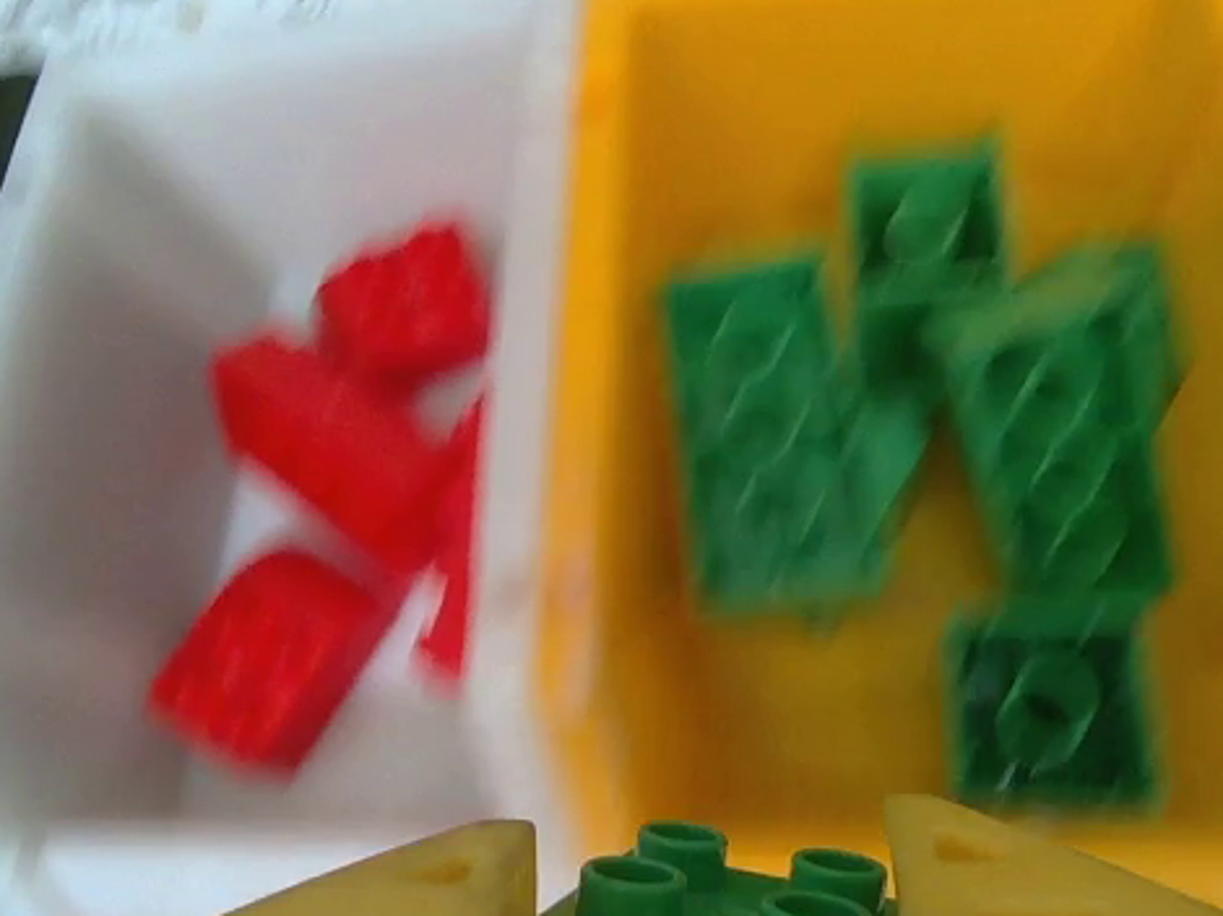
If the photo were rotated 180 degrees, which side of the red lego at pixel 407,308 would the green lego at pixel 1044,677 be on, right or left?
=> left
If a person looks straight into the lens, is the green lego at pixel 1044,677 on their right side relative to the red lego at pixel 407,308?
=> no
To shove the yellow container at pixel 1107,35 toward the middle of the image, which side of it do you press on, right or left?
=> right
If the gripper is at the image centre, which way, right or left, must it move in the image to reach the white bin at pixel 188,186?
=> left
